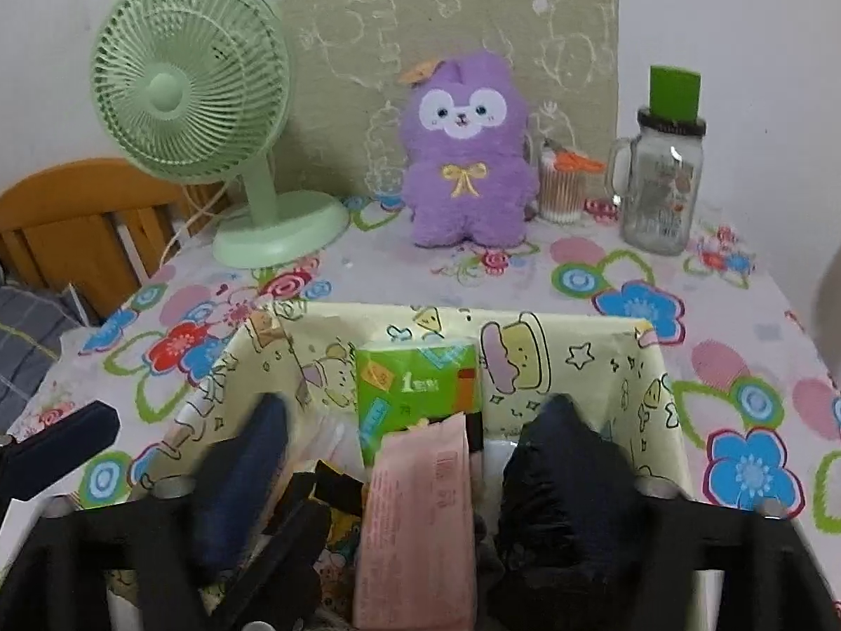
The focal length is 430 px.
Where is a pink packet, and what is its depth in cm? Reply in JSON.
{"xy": [421, 538], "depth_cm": 13.2}
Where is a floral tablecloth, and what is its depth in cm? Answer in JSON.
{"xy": [754, 370], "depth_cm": 25.3}
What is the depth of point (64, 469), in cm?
10.4
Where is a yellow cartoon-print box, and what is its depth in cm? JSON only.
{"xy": [663, 405], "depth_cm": 13.9}
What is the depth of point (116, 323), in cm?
39.0
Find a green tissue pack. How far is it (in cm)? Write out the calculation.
Pixel: (410, 384)
Edge pixels: (355, 406), (478, 390)
Span in the image = √((478 − 355)² + (406 − 390)²) = 124 px
Real span ≈ 5.5 cm
Distance from the camera = focal length × real span ÷ span in the image = 430 × 5.5 ÷ 124 = 19.1 cm
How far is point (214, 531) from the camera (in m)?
0.061
